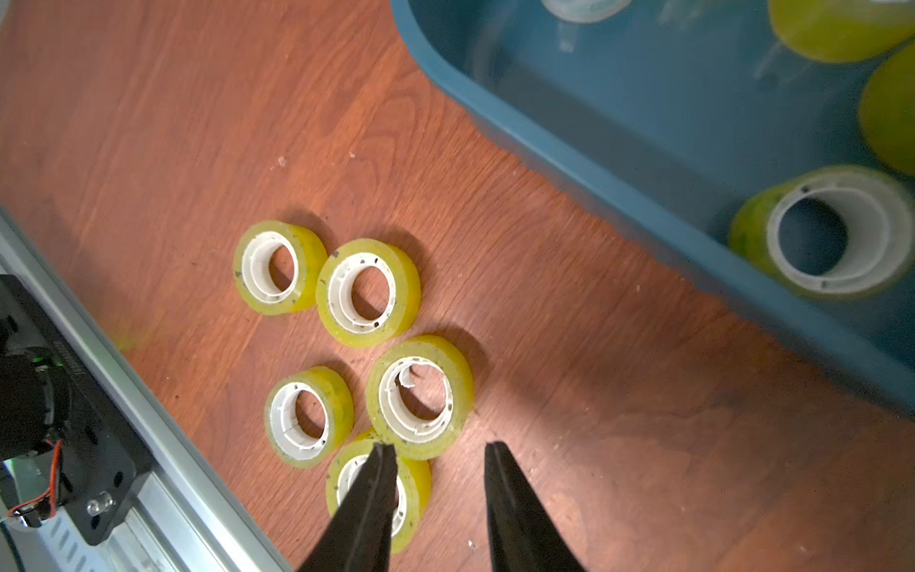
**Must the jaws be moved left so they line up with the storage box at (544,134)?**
No

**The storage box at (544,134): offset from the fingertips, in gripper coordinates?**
Right: 24 millimeters; up: 83 millimeters; forward: 27 millimeters

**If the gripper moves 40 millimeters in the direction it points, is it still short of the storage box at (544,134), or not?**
No

